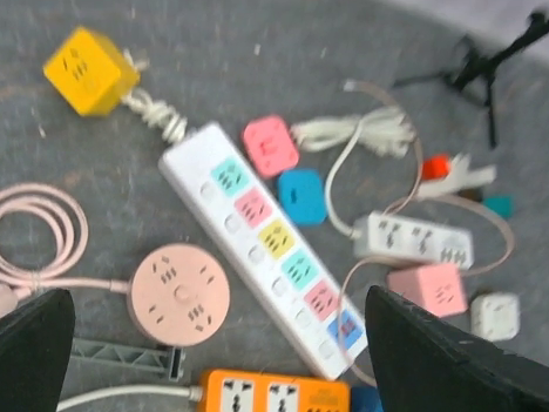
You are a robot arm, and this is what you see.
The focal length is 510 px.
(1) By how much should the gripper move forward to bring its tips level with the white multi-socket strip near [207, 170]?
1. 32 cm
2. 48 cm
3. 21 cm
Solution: 1
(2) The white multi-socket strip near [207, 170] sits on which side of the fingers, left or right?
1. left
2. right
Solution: 1
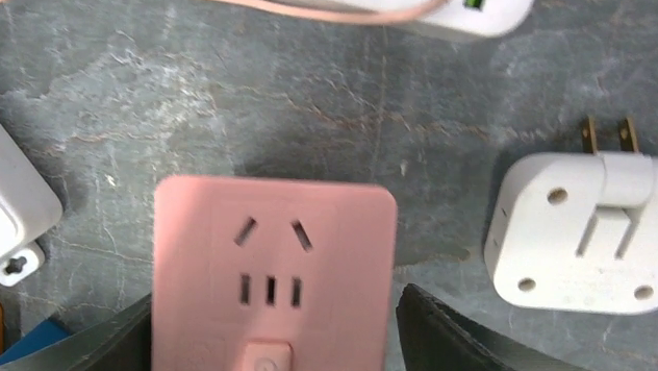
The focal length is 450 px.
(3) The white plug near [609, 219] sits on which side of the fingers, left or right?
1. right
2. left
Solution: 1
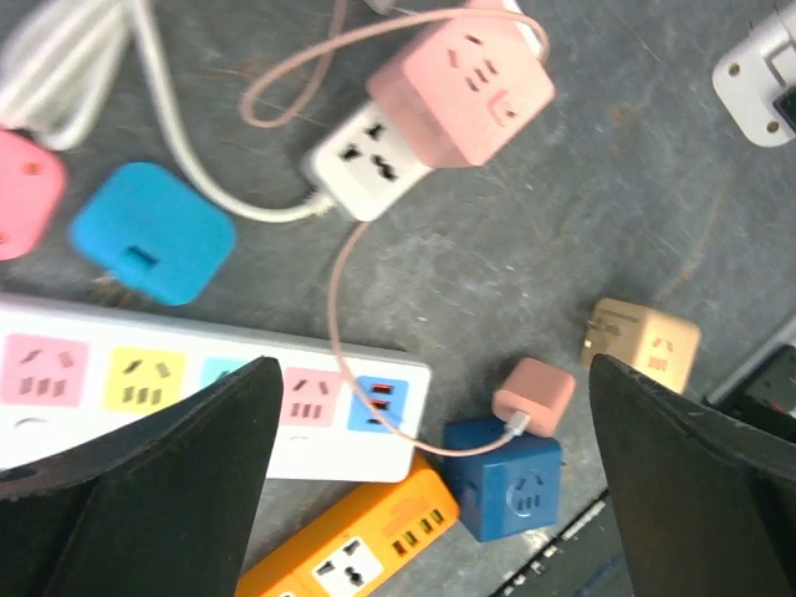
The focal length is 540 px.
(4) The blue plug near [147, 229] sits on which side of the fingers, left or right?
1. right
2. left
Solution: 2
